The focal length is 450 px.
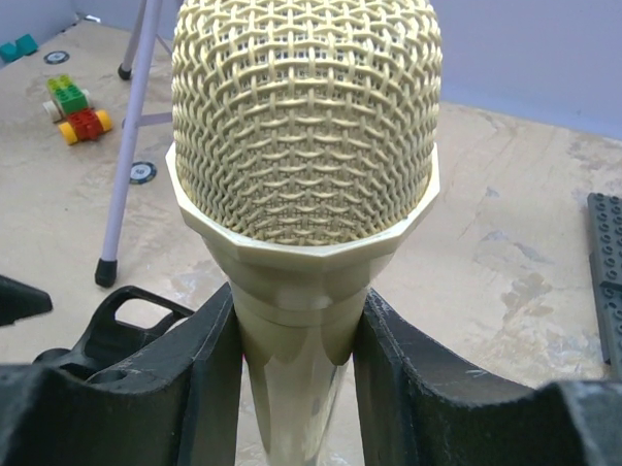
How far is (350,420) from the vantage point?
35.7 cm

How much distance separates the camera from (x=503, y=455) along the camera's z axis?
4.3 cm

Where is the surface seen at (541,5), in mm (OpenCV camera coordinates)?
(290, -287, 568)

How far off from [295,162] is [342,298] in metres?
0.034

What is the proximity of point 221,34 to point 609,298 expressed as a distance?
480 mm

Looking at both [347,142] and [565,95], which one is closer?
[347,142]

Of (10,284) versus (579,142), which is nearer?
(10,284)

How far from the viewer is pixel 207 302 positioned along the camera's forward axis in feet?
0.381

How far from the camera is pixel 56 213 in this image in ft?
1.637

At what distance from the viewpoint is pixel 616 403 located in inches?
1.25

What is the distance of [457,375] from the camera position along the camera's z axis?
7.4 centimetres

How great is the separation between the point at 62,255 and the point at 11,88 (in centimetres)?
37.6

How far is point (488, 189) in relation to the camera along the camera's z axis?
54.4cm

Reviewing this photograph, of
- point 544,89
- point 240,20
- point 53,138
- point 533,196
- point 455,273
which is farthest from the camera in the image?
point 544,89

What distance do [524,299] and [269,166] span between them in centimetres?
43.4

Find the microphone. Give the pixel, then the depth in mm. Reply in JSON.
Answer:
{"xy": [303, 108], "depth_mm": 65}

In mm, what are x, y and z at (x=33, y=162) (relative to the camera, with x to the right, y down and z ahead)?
(-351, -89, 556)

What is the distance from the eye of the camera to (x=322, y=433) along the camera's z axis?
15.5 cm
